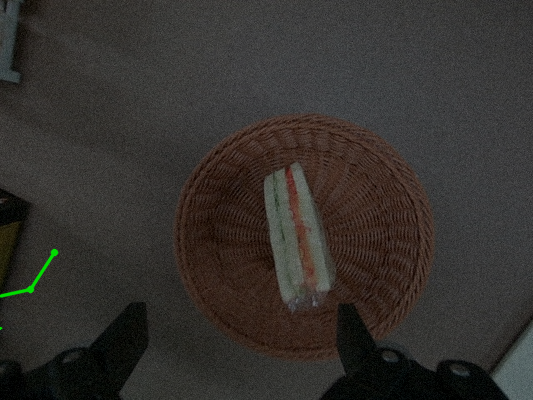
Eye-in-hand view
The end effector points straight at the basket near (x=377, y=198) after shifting 5.7 in to the right and 0.9 in up.
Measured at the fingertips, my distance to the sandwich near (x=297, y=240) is 6.3 in.
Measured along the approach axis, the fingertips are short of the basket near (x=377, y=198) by 9.2 in.
